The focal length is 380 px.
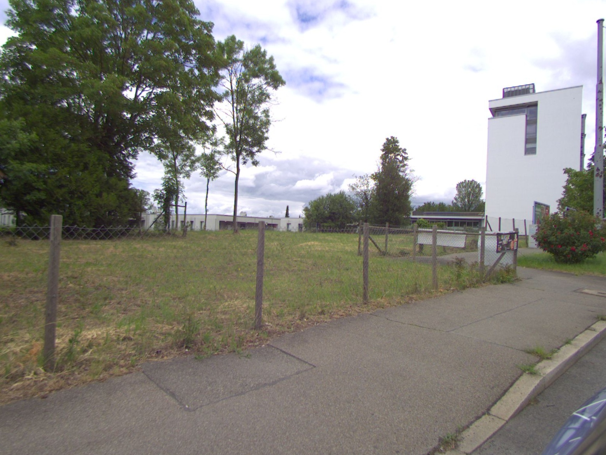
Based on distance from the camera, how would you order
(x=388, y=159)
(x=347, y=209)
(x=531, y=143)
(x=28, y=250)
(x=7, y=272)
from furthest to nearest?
(x=531, y=143), (x=388, y=159), (x=347, y=209), (x=28, y=250), (x=7, y=272)

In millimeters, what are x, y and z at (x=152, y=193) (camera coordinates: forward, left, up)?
(21896, 8800, 1927)

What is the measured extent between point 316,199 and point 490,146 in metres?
39.3

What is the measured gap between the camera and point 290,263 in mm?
10828

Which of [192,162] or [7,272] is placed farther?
[192,162]

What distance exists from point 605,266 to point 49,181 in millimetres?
20850

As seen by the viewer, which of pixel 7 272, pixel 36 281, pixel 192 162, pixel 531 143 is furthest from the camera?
pixel 531 143

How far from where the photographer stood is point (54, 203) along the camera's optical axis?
54.2ft

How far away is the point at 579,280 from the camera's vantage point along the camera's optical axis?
11234mm

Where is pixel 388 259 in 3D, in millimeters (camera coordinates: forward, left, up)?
(13245, -2892, -1031)

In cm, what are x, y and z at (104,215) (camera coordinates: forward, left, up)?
(1809, 968, 54)

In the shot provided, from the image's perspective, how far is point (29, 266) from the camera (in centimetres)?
799

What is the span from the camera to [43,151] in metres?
15.4

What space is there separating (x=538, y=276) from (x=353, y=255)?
211 inches

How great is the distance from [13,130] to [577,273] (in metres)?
21.3

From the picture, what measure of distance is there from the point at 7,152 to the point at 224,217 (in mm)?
40931

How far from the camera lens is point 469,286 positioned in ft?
28.1

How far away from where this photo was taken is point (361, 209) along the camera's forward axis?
56.2 m

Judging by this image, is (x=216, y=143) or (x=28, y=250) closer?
(x=28, y=250)

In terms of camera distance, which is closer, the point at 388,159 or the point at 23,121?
the point at 23,121

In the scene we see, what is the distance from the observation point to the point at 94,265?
861cm

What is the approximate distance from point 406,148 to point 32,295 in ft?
198

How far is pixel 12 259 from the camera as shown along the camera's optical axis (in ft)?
29.2
